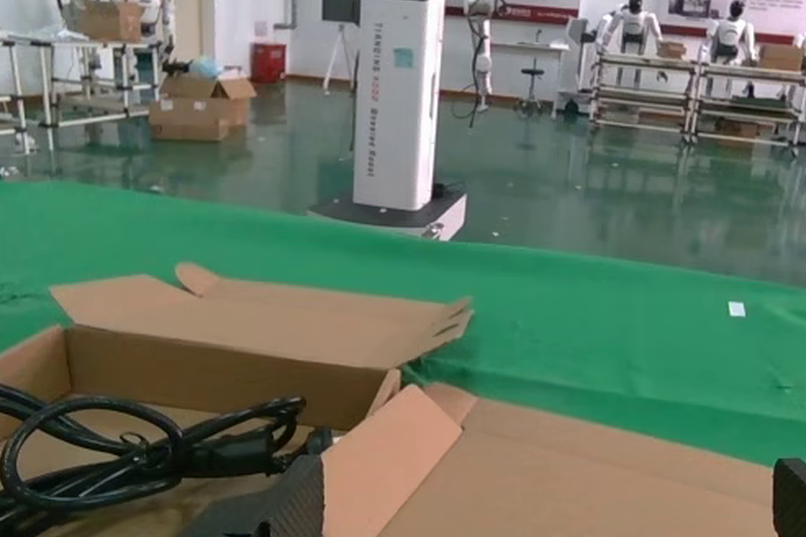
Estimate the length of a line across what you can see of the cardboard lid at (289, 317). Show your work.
Physical span ≈ 32.8 cm
Edge pixels: (55, 287), (454, 339)
Apparent span = √((454 − 55)² + (339 − 287)²) = 402 px
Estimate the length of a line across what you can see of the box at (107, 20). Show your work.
Physical span ≈ 51.4 cm
Edge pixels: (67, 18), (140, 23)
Apparent span = √((140 − 67)² + (23 − 18)²) = 73 px
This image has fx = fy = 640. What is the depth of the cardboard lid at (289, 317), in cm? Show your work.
Depth = focal length × physical span ÷ apparent span = 640 × 32.8 ÷ 402 = 52.2 cm
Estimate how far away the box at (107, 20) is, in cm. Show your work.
Depth = focal length × physical span ÷ apparent span = 640 × 51.4 ÷ 73 = 450.6 cm
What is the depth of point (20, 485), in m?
0.314
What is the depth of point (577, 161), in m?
4.893
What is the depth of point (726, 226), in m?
3.709
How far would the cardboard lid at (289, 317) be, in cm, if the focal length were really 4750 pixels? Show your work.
Depth = focal length × physical span ÷ apparent span = 4750 × 32.8 ÷ 402 = 387.6 cm
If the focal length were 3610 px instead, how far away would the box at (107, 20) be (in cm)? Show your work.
Depth = focal length × physical span ÷ apparent span = 3610 × 51.4 ÷ 73 = 2541.8 cm
